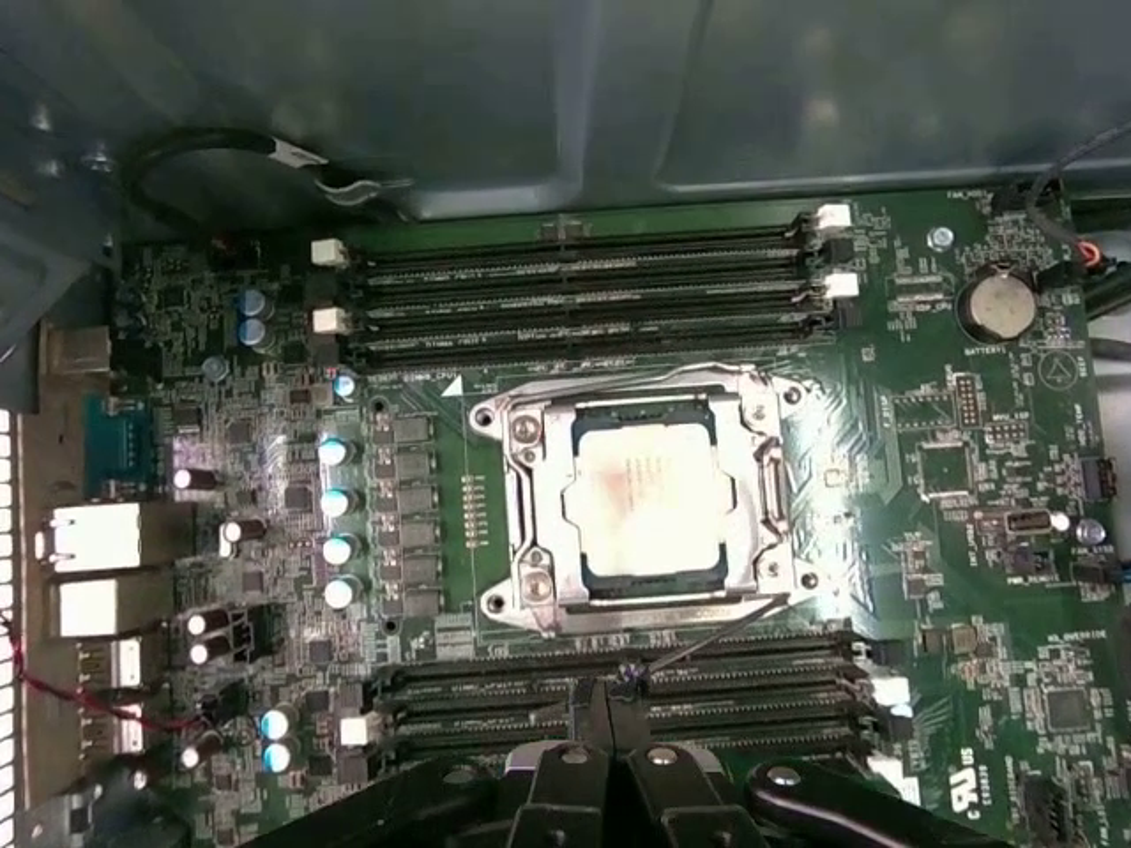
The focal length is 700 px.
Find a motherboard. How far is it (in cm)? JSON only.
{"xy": [481, 463], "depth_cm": 21.5}
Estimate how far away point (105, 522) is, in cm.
18.4
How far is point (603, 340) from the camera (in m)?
0.22
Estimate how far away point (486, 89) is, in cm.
15.8
